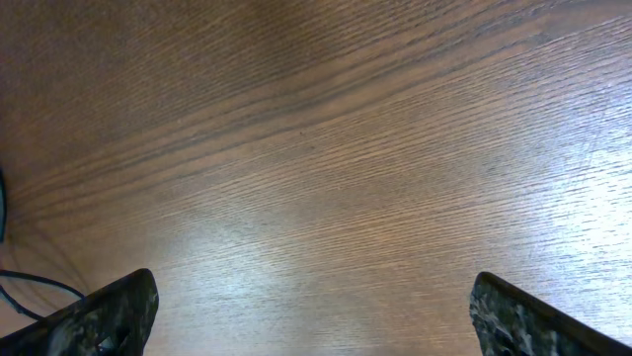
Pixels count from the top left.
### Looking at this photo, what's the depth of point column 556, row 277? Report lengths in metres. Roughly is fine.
about 0.19 m

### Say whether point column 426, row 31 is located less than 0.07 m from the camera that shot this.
no

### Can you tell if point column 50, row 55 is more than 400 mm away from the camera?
no

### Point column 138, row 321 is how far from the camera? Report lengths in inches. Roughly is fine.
about 3 in

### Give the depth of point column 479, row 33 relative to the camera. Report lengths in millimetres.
about 143 mm

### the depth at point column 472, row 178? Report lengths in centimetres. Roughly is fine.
about 17 cm

